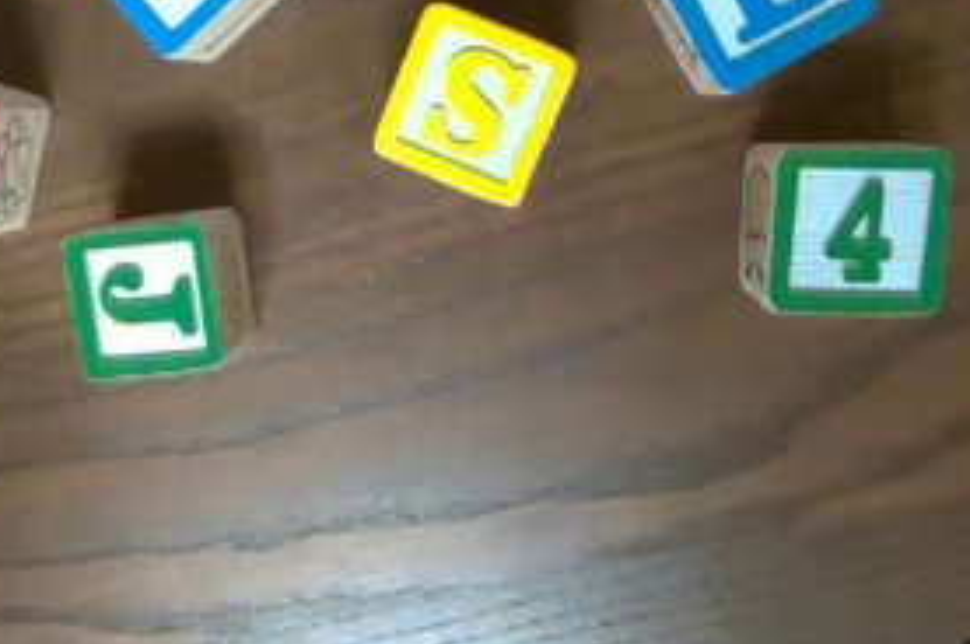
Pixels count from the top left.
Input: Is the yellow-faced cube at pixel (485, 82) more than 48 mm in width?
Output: No.
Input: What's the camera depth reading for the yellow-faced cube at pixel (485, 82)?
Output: Roughly 209 mm.
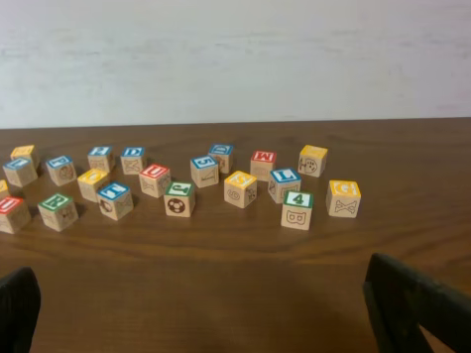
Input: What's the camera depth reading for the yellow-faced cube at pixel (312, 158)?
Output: Roughly 430 mm.
